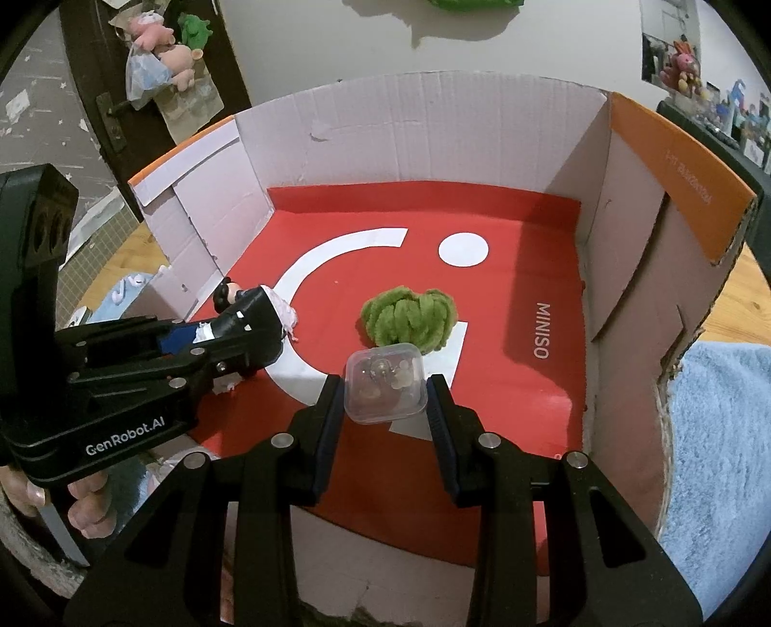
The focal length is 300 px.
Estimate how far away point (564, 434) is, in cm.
9.9
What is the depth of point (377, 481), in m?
0.105
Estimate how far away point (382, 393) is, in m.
0.113
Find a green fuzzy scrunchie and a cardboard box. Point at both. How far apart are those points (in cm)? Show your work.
Green fuzzy scrunchie: pixel (397, 316), depth ≈ 13.1 cm
Cardboard box: pixel (611, 223), depth ≈ 12.2 cm
Difference in the image plane ≈ 12.9 cm
Depth difference = 13.1 − 12.2 = 0.9 cm
Straight-line distance = √(difference in the image plane² + depth difference²) = √(12.9² + 0.9²) = 12.9 cm
